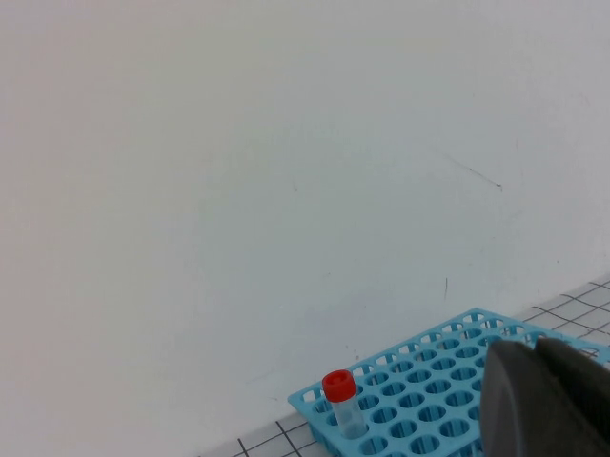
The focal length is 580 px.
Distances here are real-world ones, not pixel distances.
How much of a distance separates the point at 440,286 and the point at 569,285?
0.754 feet

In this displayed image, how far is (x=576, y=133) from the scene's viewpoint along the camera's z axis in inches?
32.14

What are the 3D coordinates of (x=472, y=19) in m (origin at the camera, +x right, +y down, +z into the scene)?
(0.202, -0.263, 0.716)

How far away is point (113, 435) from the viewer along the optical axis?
2.048 ft

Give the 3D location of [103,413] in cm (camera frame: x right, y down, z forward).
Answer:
(-21.4, 19.0, 61.6)

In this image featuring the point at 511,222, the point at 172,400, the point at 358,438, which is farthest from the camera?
the point at 511,222

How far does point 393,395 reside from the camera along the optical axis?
0.612 meters

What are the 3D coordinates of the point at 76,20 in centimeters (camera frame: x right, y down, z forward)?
(-21.4, -19.9, 54.3)

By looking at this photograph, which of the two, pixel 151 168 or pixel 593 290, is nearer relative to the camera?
pixel 151 168

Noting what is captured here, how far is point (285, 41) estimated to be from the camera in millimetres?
626

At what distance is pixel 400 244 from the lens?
0.731 m

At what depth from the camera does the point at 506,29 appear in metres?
0.740

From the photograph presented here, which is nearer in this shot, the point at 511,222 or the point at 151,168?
the point at 151,168

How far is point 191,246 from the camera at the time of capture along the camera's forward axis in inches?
24.54

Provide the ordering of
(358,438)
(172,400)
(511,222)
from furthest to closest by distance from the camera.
(511,222), (172,400), (358,438)

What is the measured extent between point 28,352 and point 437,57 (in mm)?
560

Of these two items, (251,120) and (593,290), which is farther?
(593,290)

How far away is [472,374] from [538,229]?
310 mm

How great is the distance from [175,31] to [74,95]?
11.6 centimetres

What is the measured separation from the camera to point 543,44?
0.767 m

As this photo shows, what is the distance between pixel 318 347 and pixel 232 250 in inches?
6.59

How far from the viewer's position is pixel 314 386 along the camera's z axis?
0.655 metres

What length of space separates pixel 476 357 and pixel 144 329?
13.81 inches
